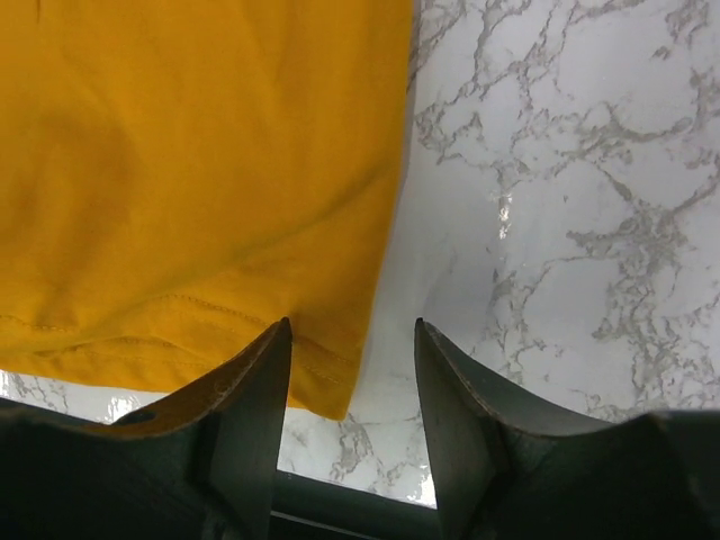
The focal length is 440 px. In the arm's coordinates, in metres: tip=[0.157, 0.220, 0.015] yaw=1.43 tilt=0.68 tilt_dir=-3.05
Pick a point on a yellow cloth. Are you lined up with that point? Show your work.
Yellow cloth: at (200, 151)
Spot straight below the gripper: (354, 328)
Offset right in the picture: about -0.050 m
Offset up in the picture: about 0.060 m
Picture right, in the arm's axes = (cos(yaw), sin(yaw)) = (cos(1.43), sin(1.43)) = (0.140, 0.990)
Picture up, in the arm's axes = (-sin(yaw), cos(yaw)) = (-0.990, 0.140)
Move = offset right * picture right + offset up * picture up = -0.050 * (0.140, 0.990) + 0.060 * (-0.990, 0.140) = (-0.066, -0.041) m
Target = tip + move = (0.157, 0.220) + (-0.066, -0.041) = (0.091, 0.179) m
Length of the move = sqrt((-0.066)^2 + (-0.041)^2) = 0.078 m
Lined up (within 0.02 m)? 0.078 >= 0.02, so no
